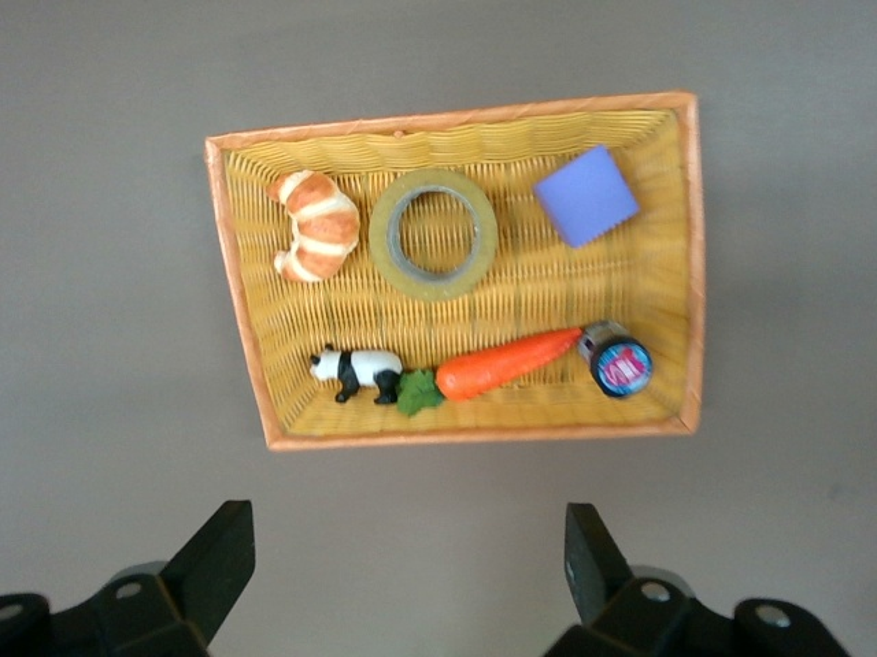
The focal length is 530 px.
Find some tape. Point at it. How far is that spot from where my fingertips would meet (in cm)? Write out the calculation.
Where the fingertips would meet: at (409, 534), depth ≈ 16.4 cm
Tape: at (421, 284), depth ≈ 46.3 cm
Ahead = object depth − fingertip depth = 46.3 − 16.4 = 29.9 cm
Right of the fingertips ≈ -0.8 cm
Down from the fingertips ≈ -10.6 cm
Straight-line distance = √(ahead² + right² + down²) = √(29.9² + (-0.8)² + (-10.6)²) = 31.7 cm
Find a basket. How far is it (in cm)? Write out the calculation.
Location: (637, 277)
Edge pixels: (232, 294), (703, 260)
Apparent size = √((703 − 232)² + (294 − 260)²) = 472 px
Actual size ≈ 39.9 cm
Depth = focal length × actual size / apparent size = 530 × 39.9 / 472 = 44.8 cm
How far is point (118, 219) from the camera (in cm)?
52.1
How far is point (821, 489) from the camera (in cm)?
54.2
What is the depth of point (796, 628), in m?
0.092
